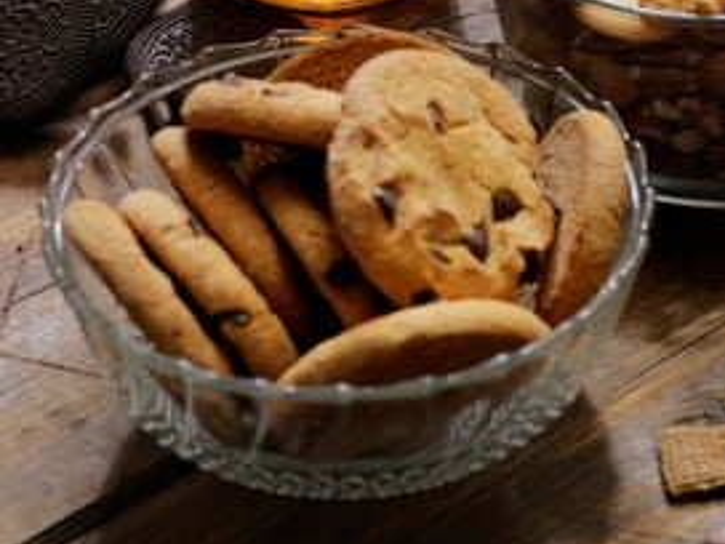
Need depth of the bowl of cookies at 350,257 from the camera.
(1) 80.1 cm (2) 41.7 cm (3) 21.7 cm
(1)

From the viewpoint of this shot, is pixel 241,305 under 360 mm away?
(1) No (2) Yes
(1)

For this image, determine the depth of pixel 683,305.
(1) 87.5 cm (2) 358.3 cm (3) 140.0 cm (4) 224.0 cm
(1)

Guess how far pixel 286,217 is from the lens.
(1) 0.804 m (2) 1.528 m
(1)

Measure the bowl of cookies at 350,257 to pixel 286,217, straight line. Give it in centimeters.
1.6 cm

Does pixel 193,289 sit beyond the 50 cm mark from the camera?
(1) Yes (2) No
(1)

